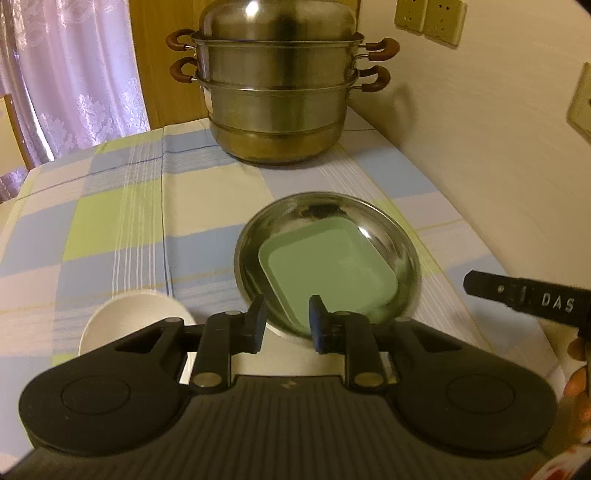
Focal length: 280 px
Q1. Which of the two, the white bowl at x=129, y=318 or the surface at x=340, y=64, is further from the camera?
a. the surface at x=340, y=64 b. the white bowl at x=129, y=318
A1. a. the surface at x=340, y=64

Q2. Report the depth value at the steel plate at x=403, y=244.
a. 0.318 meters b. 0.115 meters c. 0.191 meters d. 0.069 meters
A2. a. 0.318 meters

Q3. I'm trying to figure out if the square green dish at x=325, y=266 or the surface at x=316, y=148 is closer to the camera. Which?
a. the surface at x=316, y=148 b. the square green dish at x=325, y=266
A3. b. the square green dish at x=325, y=266

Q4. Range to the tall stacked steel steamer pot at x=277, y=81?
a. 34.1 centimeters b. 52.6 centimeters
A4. a. 34.1 centimeters

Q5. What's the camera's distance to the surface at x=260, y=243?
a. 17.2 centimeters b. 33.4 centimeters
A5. b. 33.4 centimeters

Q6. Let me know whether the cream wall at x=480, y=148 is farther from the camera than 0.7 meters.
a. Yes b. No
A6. b. No

